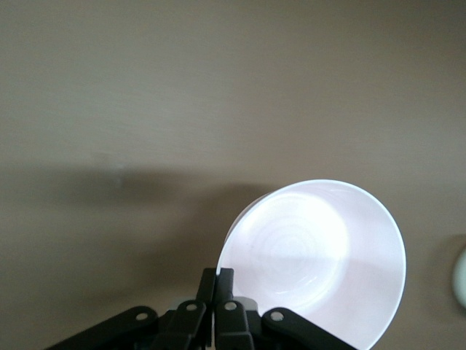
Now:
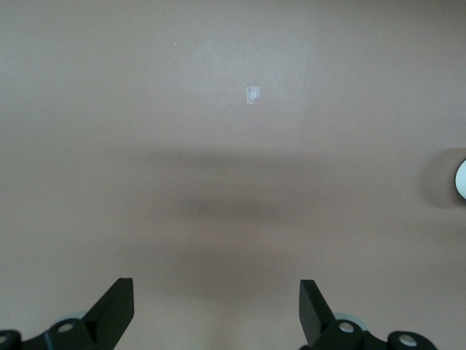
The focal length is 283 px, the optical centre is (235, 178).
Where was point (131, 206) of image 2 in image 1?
out of view
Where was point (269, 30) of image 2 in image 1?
[133, 53]
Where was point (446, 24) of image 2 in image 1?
[422, 71]
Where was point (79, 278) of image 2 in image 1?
out of view
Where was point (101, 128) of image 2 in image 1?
out of view
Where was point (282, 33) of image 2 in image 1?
[164, 63]
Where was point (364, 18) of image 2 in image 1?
[312, 48]
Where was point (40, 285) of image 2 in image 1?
out of view
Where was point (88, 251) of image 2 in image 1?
out of view
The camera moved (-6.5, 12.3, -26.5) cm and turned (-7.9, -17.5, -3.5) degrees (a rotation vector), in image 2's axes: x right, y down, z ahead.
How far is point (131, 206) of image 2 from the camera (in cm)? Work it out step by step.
In image 1: out of view, so can't triangulate
Depth by eye ≈ 57.7 cm
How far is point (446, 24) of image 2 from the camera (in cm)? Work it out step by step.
In image 1: (422, 71)
Lens distortion: small
With the camera's turn undone = (422, 71) rotated by (7.9, 17.5, 3.5) degrees = (621, -4)
Shift in x = 621 − 446 = 175 px
Pixels from centre = 621 − 235 = 386 px
Depth = (focal length × move right − pixels from centre × move ahead) / shift = (283 × (-6.5) − 386 × (-26.5)) / 175 = (-1839.5 − (-10229)) / 175 = 8389.5 / 175 = 47.9 cm
